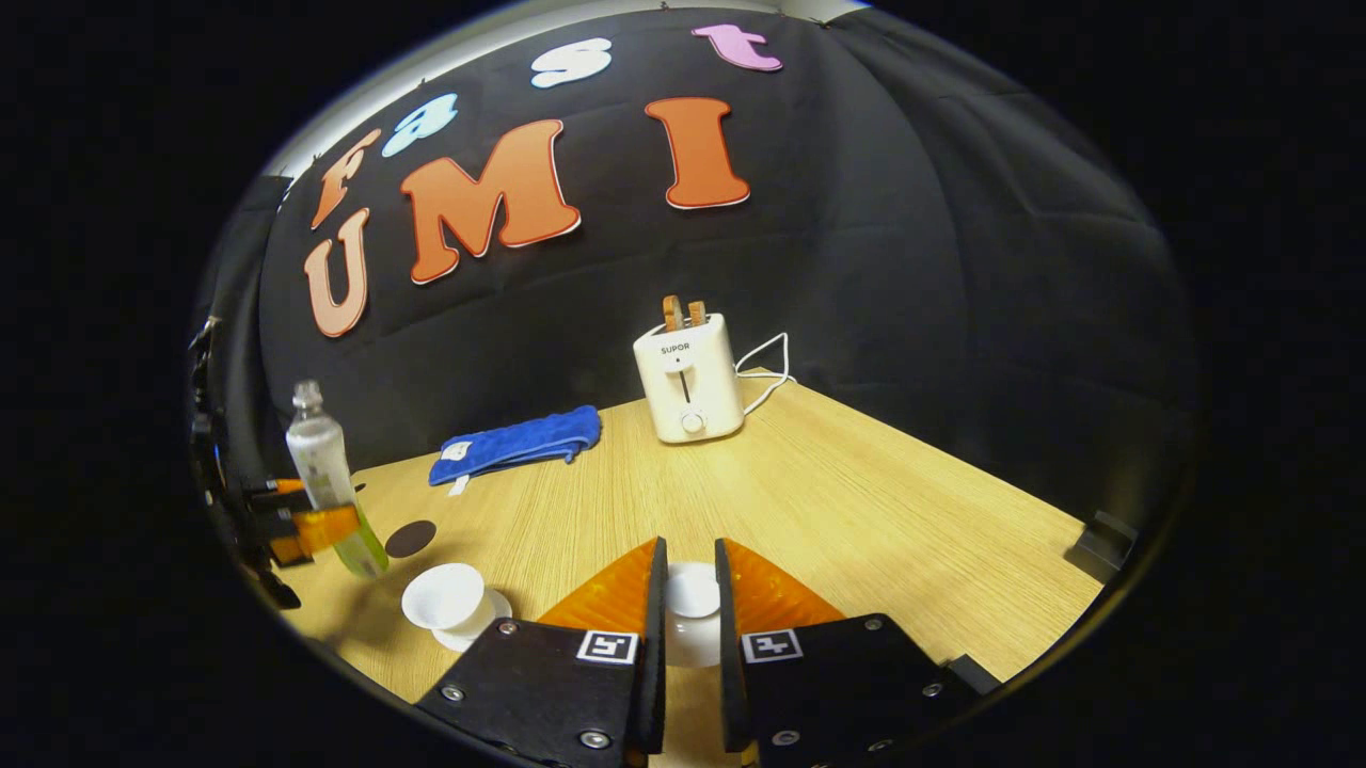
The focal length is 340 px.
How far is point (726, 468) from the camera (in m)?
0.383
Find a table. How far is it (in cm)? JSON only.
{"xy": [854, 501], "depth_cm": 26.0}
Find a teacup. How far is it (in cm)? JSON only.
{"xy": [446, 600], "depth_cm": 14.9}
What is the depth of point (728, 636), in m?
0.068
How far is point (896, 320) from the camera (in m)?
0.542
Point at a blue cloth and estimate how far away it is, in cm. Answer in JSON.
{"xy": [520, 440], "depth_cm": 56.5}
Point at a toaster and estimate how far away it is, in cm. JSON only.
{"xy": [687, 377], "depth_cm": 43.0}
